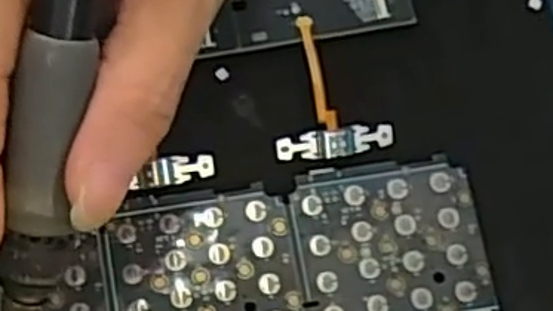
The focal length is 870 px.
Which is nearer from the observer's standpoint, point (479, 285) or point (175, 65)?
point (175, 65)

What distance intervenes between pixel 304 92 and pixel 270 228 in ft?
0.151

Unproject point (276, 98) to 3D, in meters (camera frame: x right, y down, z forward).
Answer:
(0.000, -0.018, 0.277)

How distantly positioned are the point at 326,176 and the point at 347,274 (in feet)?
0.099

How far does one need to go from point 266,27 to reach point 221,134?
0.036 meters

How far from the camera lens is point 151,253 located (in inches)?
9.94

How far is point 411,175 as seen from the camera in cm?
26.8

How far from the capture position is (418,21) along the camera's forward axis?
0.284 metres

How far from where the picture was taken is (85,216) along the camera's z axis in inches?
7.35

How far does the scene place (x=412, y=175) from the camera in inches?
10.54

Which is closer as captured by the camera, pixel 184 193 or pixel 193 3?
pixel 193 3

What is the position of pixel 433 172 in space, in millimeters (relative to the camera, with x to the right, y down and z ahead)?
(47, 5, 268)

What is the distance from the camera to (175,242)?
0.254m

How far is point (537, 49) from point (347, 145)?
72mm

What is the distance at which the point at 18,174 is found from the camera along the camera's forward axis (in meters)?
0.188

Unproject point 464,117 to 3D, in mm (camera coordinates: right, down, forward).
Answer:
(57, -11, 276)

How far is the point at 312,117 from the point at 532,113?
6.7cm

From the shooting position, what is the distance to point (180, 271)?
0.828 ft

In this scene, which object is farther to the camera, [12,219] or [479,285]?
[479,285]

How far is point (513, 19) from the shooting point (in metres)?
0.292

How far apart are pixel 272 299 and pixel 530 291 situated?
0.248 ft
